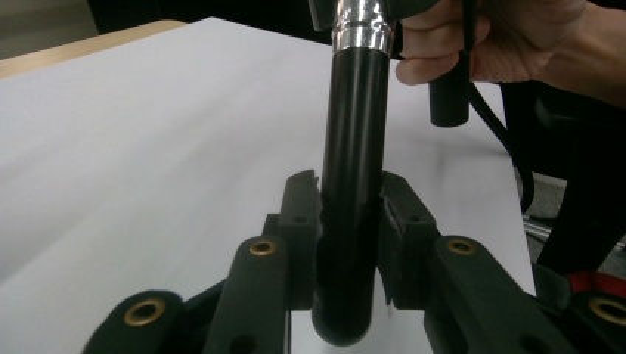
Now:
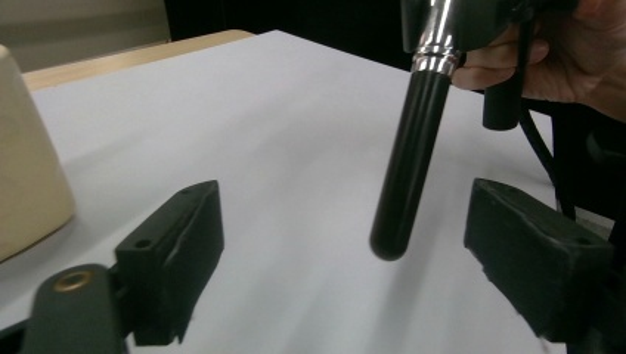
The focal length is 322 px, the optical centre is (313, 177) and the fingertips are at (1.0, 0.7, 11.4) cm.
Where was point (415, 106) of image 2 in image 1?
[346, 93]
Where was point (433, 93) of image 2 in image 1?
[369, 74]
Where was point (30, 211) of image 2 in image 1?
out of view
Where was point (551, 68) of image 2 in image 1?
[503, 48]
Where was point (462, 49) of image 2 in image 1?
[395, 16]
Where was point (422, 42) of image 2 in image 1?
[340, 11]
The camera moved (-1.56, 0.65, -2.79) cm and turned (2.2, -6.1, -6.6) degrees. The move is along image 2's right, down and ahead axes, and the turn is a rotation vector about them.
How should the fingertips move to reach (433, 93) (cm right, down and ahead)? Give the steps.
Match in image 1: (369, 74)
Lens distortion: small
Without the rotation = (369, 74) rotated by (-2.2, 6.1, 6.6) degrees = (415, 94)
Disparity in x = 415 - 433 = -18 px
Pixels from centre = 415 - 313 = 102 px
Depth = (focal length * move right - pixels from centre * move ahead) / disparity = (322 * (-1.56) - 102 * (-2.79)) / (-18) = (-502.32 - (-284.58)) / (-18) = -217.74 / (-18) = 12.1 cm
Right of the camera = (x - centre x) * depth / focal length = (433 - 313) * 12.1 / 322 = 4.5 cm
Down from the camera = (y - centre y) * depth / focal length = (93 - 177) * 12.1 / 322 = -3.2 cm
From the fingertips = (right, down, depth) - fingertips = (4.5, -3.2, 12.1) - (1.0, 0.7, 11.4) = (3.5, -3.9, 0.7) cm
Would closing now pinch that exact spot? no
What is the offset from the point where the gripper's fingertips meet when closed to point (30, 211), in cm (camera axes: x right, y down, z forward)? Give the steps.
Match in image 1: out of view, so can't triangulate
Depth ≈ 17.7 cm
Right of the camera ≈ -15.8 cm
Down from the camera ≈ 1.9 cm
From the fingertips = (right, down, depth) - fingertips = (-15.8, 1.9, 17.7) - (1.0, 0.7, 11.4) = (-16.8, 1.2, 6.3) cm
Would closing now pinch that exact spot? no
